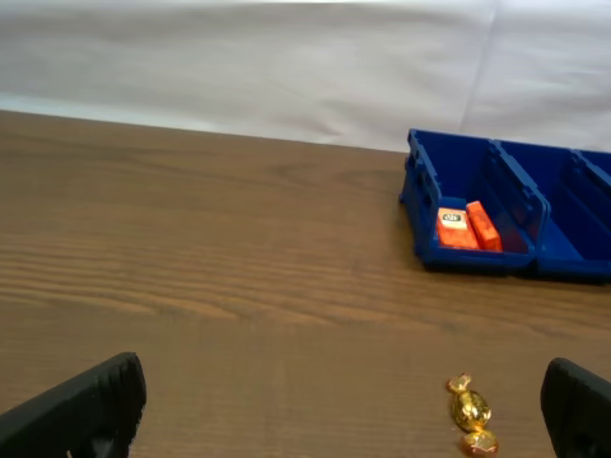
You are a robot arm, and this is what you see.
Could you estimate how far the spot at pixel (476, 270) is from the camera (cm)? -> 39.6
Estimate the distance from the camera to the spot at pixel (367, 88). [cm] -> 58.2
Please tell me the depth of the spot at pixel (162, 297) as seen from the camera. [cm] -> 33.7
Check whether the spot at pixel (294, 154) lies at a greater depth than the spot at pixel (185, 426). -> Yes.
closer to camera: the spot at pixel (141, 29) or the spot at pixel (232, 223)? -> spot at pixel (232, 223)
